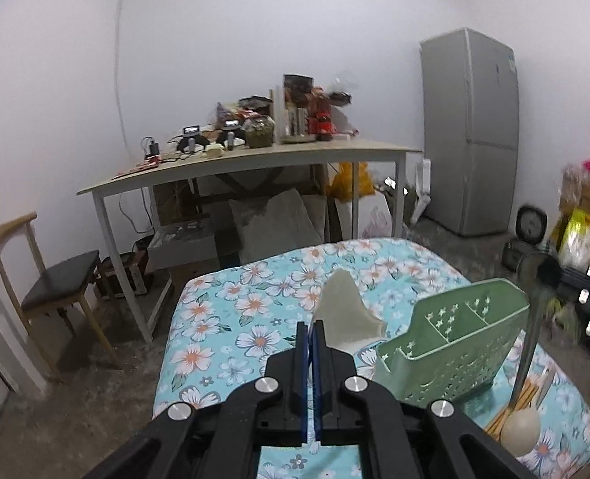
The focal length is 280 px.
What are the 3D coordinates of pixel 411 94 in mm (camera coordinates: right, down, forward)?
(946, -1241, 1939)

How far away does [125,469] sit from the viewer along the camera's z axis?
36 mm

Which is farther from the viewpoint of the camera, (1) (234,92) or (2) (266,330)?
(1) (234,92)

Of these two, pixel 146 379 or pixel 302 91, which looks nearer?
pixel 146 379

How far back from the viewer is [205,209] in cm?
171.6

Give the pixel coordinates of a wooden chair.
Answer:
(52, 286)

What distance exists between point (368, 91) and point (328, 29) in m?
0.613

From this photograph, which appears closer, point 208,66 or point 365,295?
point 365,295

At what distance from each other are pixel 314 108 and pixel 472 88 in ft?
3.803

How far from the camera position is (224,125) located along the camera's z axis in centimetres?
120.4

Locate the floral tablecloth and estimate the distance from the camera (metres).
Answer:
(255, 335), 0.401 metres

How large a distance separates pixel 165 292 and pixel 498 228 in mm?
2442

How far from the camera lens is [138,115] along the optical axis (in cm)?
176.0

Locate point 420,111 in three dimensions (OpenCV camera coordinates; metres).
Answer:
(1.046, -1.115, 2.004)

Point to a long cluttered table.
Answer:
(259,160)

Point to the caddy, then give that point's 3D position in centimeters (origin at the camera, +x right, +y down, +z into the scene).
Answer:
(452, 348), at (12.9, 8.6, 18.6)

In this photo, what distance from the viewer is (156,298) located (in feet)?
4.493

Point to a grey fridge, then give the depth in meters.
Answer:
[470, 133], 1.506 meters

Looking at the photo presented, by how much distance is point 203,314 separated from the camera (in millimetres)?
451

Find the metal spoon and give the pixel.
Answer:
(521, 432)

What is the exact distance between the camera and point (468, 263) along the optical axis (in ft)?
4.833

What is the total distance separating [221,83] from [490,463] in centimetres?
220.0

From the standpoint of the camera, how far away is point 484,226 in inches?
70.58
